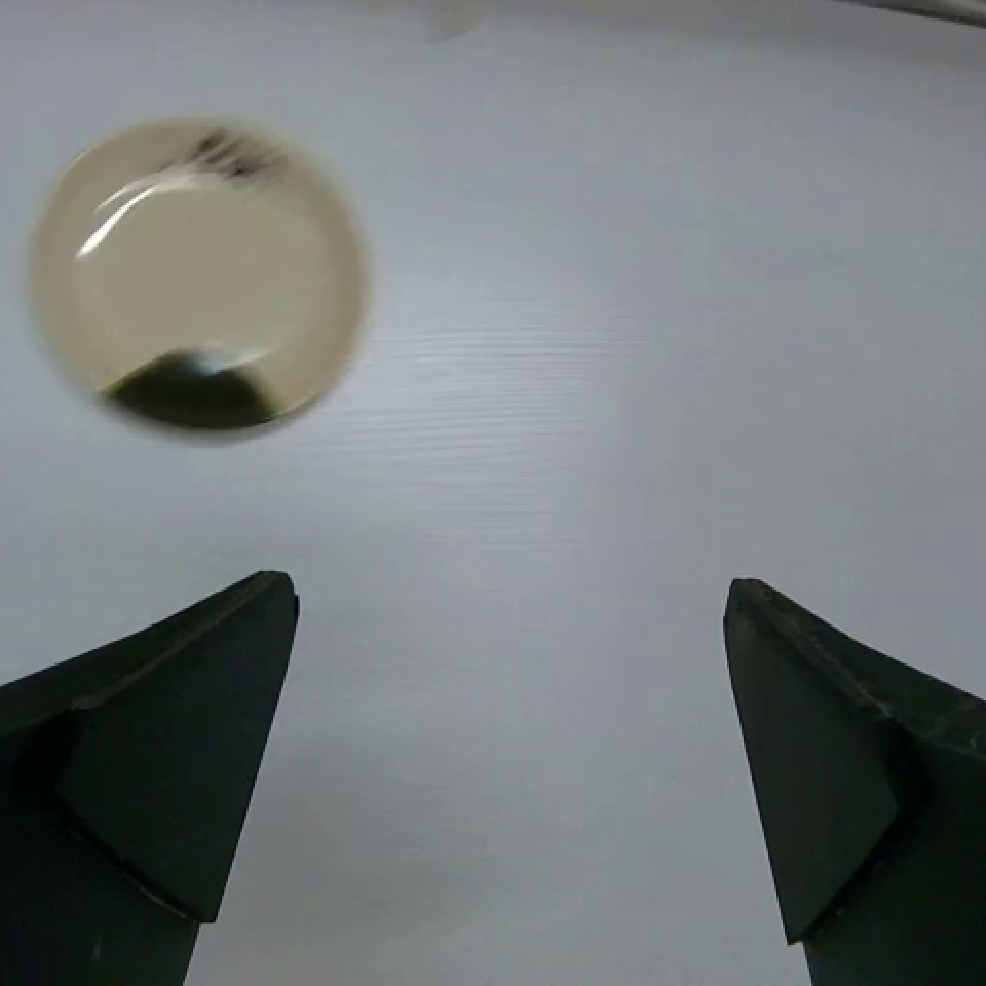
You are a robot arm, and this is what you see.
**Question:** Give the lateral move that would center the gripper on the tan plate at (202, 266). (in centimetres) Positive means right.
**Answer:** -15.3

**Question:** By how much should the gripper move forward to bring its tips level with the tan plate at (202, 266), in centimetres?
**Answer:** 24.2

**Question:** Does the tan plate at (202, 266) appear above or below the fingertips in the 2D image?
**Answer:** above

